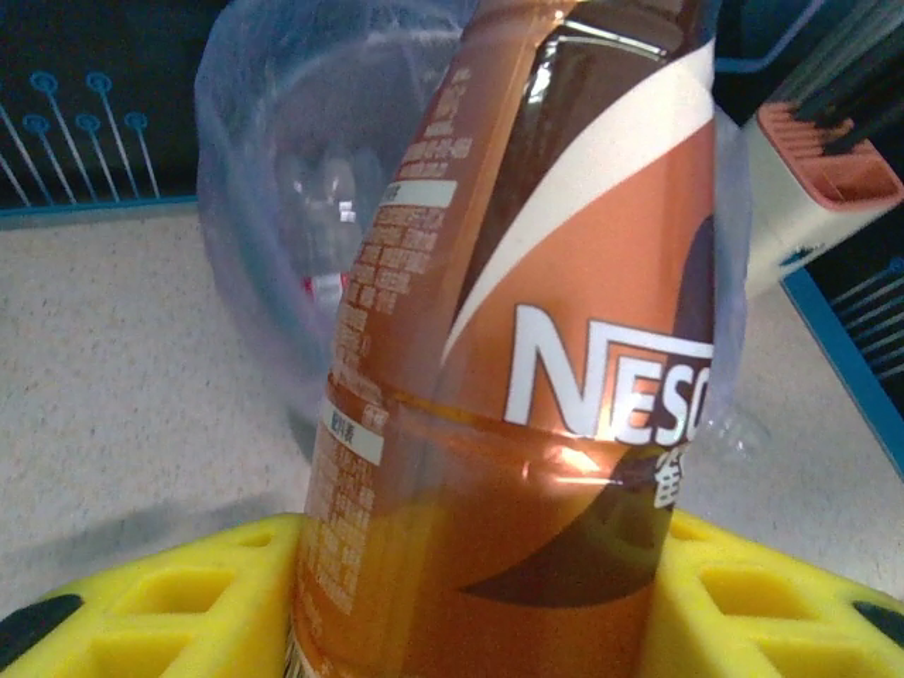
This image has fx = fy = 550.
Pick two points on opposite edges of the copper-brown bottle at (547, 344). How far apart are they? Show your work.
Actual size ≈ 4.6 cm
Endpoints: (341, 313), (708, 368)
Apparent size = sqrt((708 - 341)^2 + (368 - 313)^2) = 371 px
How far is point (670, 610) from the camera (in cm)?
6.4
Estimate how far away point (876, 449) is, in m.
0.640
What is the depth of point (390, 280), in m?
0.066
